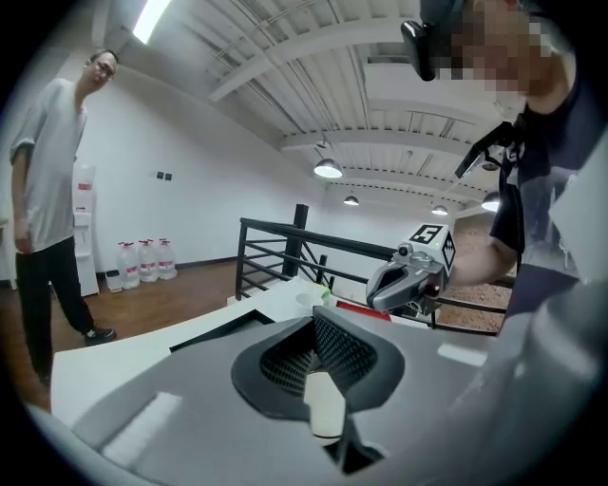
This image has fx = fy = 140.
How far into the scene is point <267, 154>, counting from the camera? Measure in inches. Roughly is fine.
Point <267, 154> sits about 114 inches away.
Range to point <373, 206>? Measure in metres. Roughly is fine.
I'd say 4.87 metres.
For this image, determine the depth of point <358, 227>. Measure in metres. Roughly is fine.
I'd estimate 5.09 metres.
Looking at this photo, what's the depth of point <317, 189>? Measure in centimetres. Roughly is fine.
Approximately 506 centimetres.
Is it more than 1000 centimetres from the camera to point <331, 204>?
nope
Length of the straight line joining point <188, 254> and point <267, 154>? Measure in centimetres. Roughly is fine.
261 centimetres or so.
